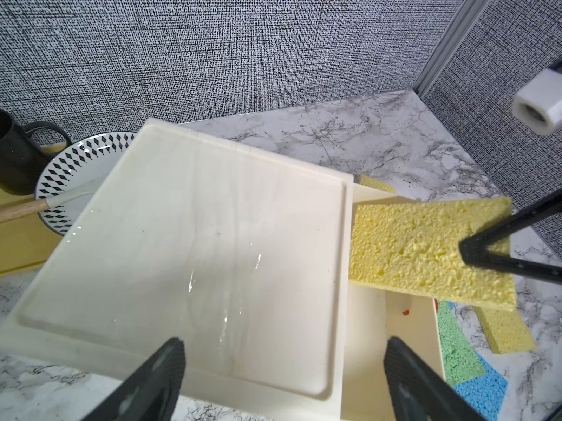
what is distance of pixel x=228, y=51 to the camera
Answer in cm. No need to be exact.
Close to 46 centimetres.

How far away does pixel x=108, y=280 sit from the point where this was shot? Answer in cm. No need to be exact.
About 14 centimetres from the camera.

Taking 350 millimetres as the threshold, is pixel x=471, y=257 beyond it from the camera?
No

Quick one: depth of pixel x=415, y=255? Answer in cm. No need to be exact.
About 19 centimetres from the camera.

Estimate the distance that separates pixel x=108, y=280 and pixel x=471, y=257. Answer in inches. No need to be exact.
approx 10 inches

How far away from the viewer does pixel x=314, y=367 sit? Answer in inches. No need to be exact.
Depth: 6 inches.

